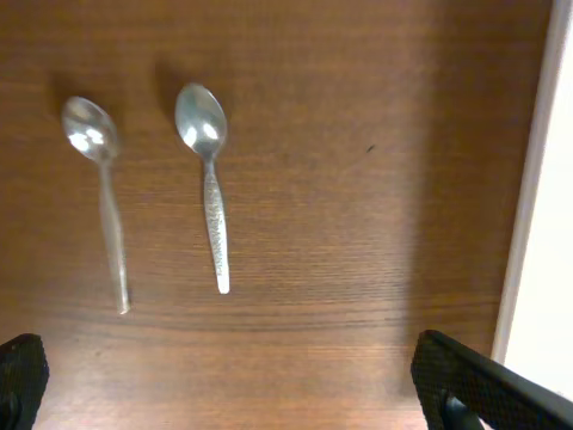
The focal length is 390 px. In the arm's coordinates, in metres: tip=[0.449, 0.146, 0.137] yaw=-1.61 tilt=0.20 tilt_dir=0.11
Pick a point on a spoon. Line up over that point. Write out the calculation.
Spoon: pixel (86, 121)
Where the gripper would land: (239, 208)
Error right in the picture ≈ -0.084 m
Error up in the picture ≈ 0.053 m
Picture right, in the arm's axes = (cos(yaw), sin(yaw)) = (cos(-1.61), sin(-1.61)) = (-0.039, -0.999)
Picture up, in the arm's axes = (-sin(yaw), cos(yaw)) = (0.999, -0.039)
Move = error right × picture right + error up × picture up = -0.084 × (-0.039, -0.999) + 0.053 × (0.999, -0.039) = (0.056, 0.082) m
New position = tip + move = (0.449, 0.146) + (0.056, 0.082) = (0.505, 0.228) m
Distance to move = √(0.056² + 0.082²) = 0.099 m
Lined up already (within 0.02 m)? 0.099 ≥ 0.02, so no
